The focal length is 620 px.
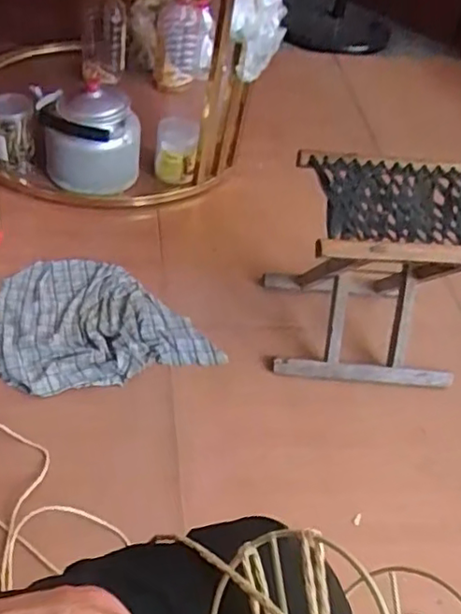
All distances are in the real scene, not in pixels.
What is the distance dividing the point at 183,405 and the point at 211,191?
618mm

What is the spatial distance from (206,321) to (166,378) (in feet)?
0.65

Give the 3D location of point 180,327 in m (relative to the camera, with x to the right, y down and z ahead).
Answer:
(-0.093, 0.040, 1.142)

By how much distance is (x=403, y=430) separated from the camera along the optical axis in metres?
1.05

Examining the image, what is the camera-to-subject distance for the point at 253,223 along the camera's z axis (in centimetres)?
150.8

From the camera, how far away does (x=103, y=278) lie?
120.6 centimetres

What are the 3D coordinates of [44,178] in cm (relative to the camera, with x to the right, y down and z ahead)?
(-41.3, -28.1, 137.1)

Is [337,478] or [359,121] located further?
[359,121]

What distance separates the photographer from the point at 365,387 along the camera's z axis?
1106mm

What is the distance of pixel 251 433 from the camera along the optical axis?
101.3cm

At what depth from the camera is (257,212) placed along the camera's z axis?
1.53m

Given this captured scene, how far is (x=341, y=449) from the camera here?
101.5cm

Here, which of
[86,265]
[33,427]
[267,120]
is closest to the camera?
[33,427]

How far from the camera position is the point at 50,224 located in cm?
131.2

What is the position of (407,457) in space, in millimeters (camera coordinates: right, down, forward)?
(276, 242, 1018)

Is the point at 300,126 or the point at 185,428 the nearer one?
the point at 185,428

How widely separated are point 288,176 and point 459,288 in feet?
1.80

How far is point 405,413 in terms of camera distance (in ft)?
3.53

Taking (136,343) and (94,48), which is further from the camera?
(94,48)

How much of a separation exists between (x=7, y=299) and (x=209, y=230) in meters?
0.52

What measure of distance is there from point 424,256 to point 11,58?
1340mm

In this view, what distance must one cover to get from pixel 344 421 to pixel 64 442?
459mm

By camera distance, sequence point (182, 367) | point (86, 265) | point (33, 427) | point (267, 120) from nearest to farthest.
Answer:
point (33, 427), point (182, 367), point (86, 265), point (267, 120)
